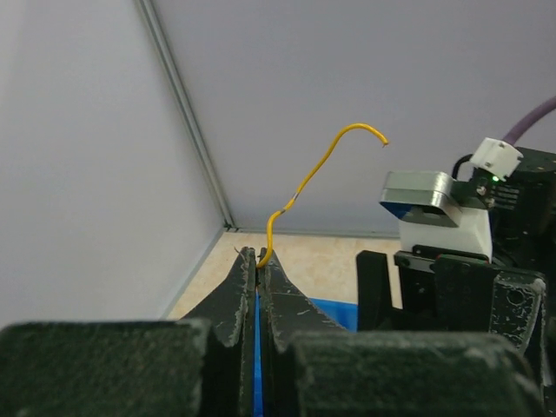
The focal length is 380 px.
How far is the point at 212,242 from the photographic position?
1059 mm

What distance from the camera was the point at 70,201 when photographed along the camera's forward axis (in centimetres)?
66.1

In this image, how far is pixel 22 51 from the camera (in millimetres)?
571

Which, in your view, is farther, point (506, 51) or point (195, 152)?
point (195, 152)

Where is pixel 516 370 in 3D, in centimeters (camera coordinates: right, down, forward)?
(2.1, 1.4, 3.3)

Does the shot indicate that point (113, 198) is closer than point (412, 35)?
No

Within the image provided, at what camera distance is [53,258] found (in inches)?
24.88

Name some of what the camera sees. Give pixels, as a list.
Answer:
- yellow wire (315, 169)

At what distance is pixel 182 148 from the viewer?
0.955 metres

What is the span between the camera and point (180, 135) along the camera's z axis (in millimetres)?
944

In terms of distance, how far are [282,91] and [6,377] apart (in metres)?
0.859

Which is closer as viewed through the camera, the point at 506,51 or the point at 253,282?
the point at 253,282

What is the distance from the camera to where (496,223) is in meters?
0.295

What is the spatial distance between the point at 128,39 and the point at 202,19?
0.166m

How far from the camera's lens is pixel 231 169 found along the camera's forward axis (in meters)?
1.030

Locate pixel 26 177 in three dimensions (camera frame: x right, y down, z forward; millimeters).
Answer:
(-410, -50, 585)

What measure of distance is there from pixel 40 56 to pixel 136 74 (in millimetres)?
223

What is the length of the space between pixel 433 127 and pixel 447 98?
0.063 meters
